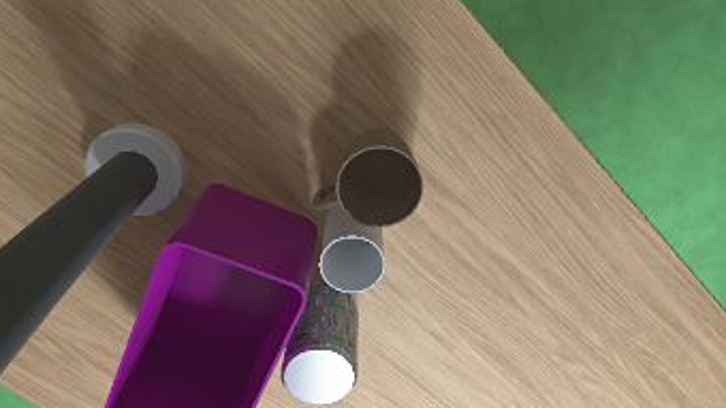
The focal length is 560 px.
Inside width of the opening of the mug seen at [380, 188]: 0.074 meters
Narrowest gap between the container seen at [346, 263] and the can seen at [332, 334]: 0.049 meters
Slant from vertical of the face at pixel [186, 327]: 90 deg
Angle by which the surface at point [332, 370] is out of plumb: 90 deg
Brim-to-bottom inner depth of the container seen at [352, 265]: 0.083 meters
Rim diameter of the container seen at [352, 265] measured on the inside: 0.057 meters
